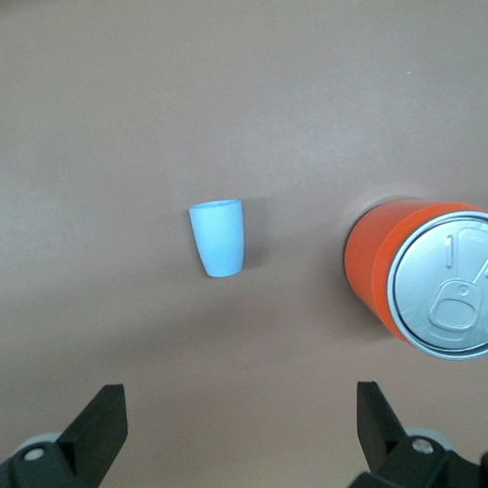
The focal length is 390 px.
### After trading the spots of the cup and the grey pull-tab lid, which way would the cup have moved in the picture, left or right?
Right

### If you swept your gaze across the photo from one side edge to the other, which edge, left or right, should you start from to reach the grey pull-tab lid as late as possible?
Left

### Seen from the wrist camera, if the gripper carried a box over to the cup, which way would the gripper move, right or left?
Left

